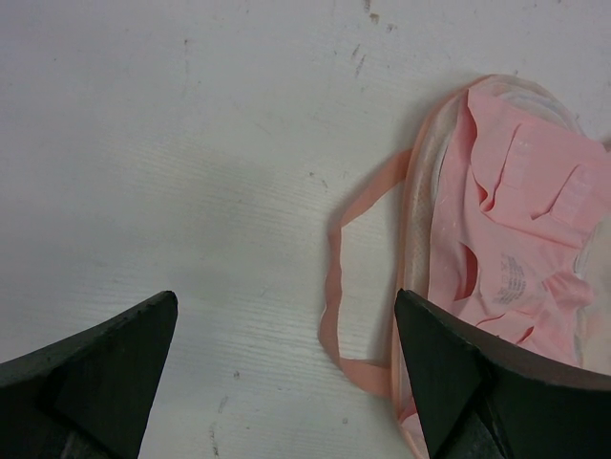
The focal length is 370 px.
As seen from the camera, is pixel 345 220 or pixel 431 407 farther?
pixel 345 220

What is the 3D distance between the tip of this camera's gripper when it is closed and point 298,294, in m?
0.125

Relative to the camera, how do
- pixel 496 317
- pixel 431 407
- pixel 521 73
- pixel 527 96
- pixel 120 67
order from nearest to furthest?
pixel 431 407 < pixel 120 67 < pixel 496 317 < pixel 527 96 < pixel 521 73

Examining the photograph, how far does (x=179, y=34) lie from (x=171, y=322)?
0.205m

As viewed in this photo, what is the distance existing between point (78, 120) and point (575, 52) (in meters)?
0.410

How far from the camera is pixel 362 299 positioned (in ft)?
0.931

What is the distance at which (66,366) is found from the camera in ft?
0.255

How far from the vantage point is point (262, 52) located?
0.868 feet

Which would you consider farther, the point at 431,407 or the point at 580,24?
the point at 580,24

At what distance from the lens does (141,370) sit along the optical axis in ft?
0.371

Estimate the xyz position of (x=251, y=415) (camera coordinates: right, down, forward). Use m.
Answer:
(-0.043, 0.130, 0.264)

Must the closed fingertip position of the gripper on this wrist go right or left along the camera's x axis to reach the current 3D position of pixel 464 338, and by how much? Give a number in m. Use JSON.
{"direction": "right", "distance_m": 0.047}

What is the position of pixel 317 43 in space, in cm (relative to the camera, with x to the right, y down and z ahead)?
(0.4, -14.0, 27.4)

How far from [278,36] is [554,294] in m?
0.292

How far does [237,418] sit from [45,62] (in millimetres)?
266

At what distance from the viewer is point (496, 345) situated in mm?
89

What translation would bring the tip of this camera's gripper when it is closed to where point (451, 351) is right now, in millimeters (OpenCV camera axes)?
(44, 6, -54)

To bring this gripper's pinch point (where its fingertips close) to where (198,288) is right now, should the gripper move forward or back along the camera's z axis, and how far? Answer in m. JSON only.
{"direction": "forward", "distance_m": 0.107}

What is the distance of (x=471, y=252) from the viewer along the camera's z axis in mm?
263

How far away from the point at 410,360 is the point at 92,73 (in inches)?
10.02

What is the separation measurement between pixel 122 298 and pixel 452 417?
0.219 m

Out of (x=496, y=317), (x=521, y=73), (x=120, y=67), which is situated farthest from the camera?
(x=521, y=73)

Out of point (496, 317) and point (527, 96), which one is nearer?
point (496, 317)

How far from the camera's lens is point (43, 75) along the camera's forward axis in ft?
0.759

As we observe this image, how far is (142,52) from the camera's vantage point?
0.805 ft

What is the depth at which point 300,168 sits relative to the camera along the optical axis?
10.70 inches

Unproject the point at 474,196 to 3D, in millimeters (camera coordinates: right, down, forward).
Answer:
(117, -26, 268)
